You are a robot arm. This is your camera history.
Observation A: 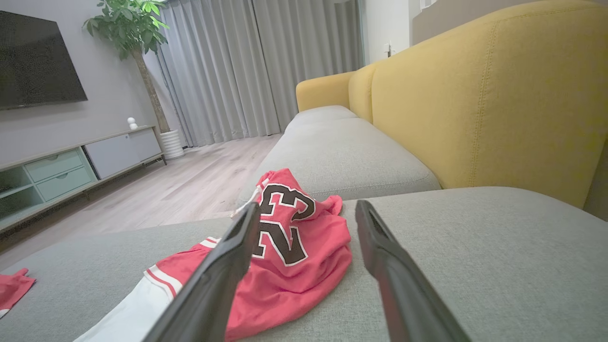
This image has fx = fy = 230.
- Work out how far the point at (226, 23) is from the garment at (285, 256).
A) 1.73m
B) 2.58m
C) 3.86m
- C) 3.86m
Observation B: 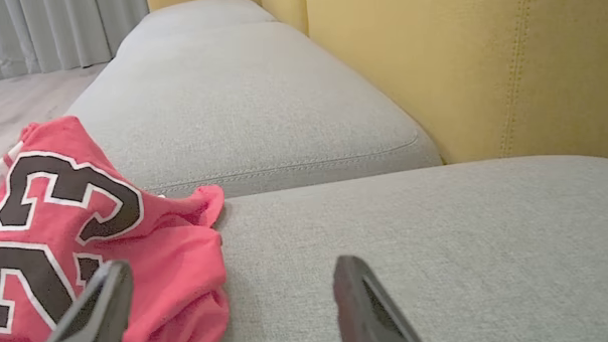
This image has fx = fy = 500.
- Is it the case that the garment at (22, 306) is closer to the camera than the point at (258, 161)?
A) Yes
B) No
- A) Yes
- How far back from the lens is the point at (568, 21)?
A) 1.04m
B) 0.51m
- B) 0.51m
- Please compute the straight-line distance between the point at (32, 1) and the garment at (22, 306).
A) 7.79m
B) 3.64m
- B) 3.64m
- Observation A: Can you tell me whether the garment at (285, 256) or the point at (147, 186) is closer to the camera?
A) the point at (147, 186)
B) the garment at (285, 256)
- B) the garment at (285, 256)
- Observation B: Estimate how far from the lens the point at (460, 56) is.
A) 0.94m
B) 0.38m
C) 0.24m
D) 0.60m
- D) 0.60m
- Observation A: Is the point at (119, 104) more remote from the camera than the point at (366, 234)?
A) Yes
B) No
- A) Yes
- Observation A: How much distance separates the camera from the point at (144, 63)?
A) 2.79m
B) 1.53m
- A) 2.79m
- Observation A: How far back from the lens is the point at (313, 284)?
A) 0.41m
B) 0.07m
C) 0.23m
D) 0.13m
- C) 0.23m
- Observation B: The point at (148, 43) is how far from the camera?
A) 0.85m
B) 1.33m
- B) 1.33m
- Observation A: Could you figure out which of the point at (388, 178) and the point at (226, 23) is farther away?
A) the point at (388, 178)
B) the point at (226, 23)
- B) the point at (226, 23)
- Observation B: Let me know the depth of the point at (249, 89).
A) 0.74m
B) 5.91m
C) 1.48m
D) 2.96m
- A) 0.74m
